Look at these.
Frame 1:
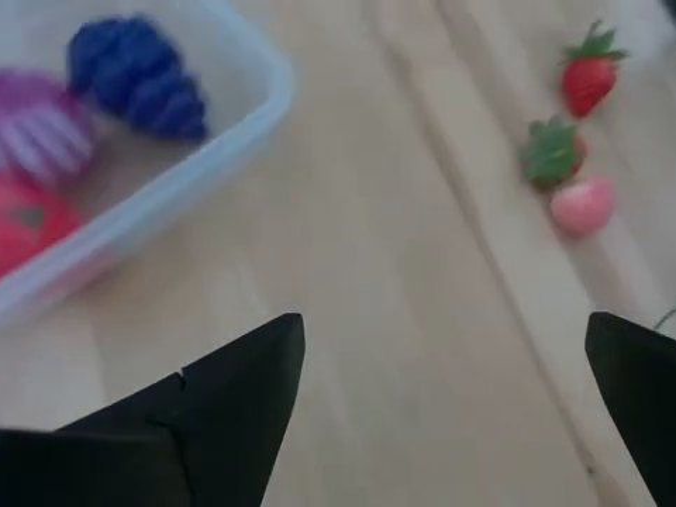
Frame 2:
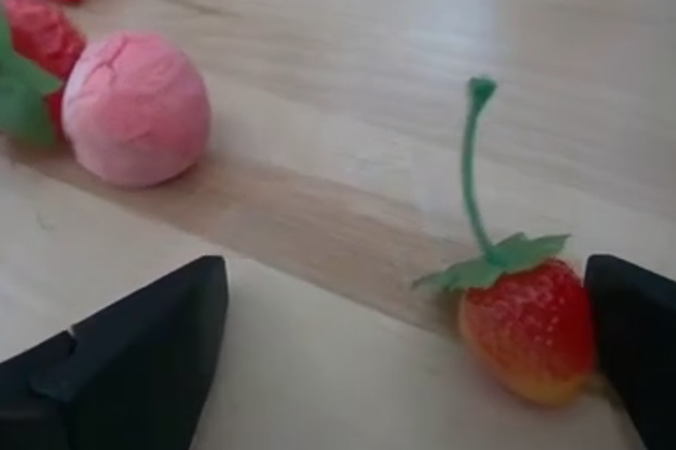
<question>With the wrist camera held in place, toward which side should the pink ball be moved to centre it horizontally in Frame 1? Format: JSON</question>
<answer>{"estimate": "left"}</answer>
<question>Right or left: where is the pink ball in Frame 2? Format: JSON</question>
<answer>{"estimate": "left"}</answer>
